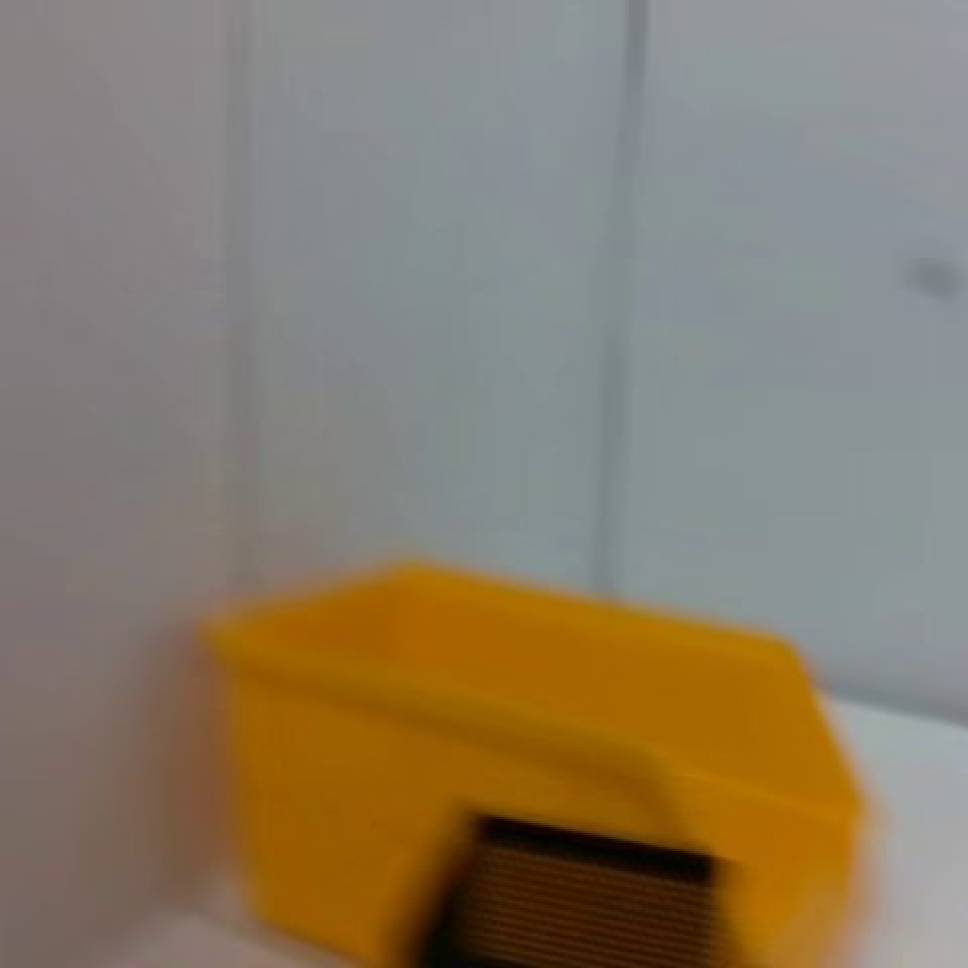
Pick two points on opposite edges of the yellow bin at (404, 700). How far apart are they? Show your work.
Physical span ≈ 22.8 cm
Edge pixels: (234, 766), (845, 766)
Apparent span = 845 - 234 = 611 px
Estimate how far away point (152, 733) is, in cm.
48.8
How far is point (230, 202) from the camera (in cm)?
48.6
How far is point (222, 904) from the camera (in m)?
0.473
